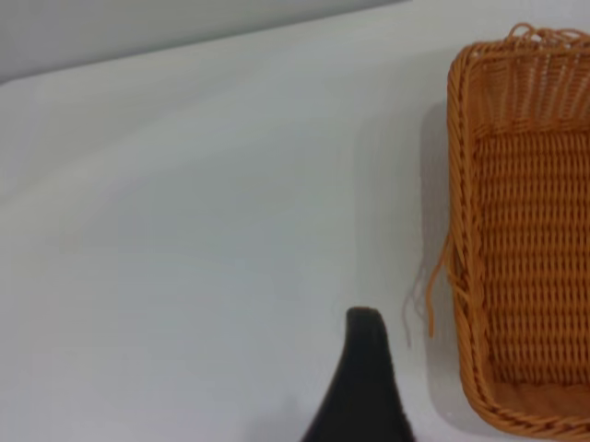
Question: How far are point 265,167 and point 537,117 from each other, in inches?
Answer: About 10 in.

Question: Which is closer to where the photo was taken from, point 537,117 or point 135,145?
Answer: Point 537,117 is nearer the lens.

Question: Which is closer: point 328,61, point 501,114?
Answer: Point 501,114 sits closer.

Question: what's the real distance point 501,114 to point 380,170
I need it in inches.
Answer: About 5 in apart.

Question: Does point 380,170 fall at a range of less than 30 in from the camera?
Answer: Yep.

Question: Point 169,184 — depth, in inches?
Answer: Depth: 22 in.

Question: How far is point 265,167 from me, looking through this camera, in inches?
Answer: About 22 in from the camera.

